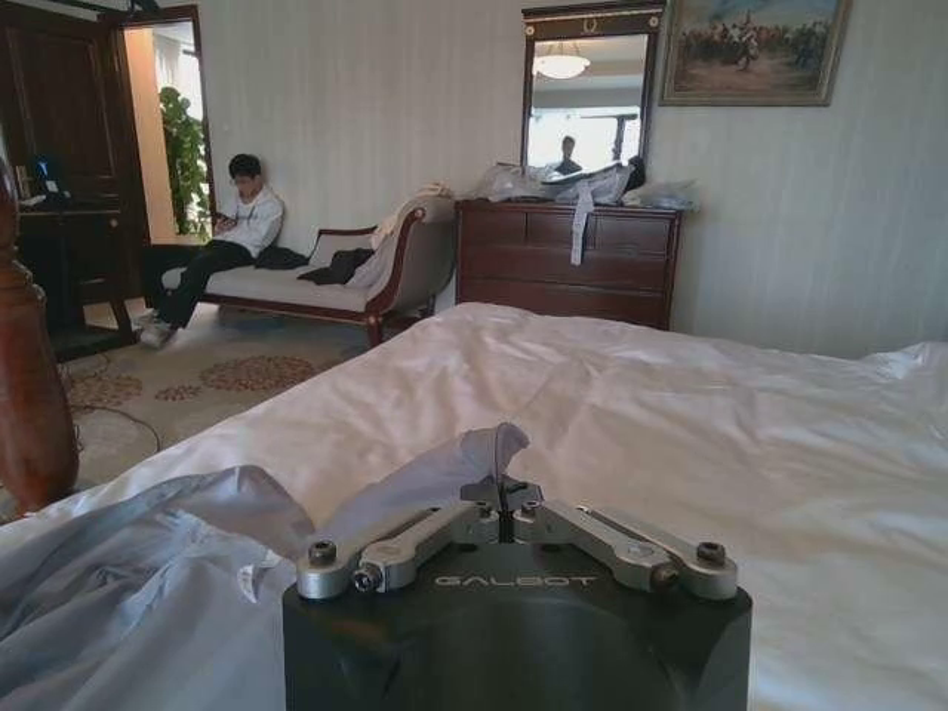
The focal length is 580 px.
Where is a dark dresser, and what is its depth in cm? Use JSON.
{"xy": [514, 245], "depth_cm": 310.1}
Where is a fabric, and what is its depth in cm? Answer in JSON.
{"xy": [218, 255], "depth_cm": 373.4}
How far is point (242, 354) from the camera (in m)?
3.346
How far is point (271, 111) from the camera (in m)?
4.015
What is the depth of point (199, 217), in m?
4.918
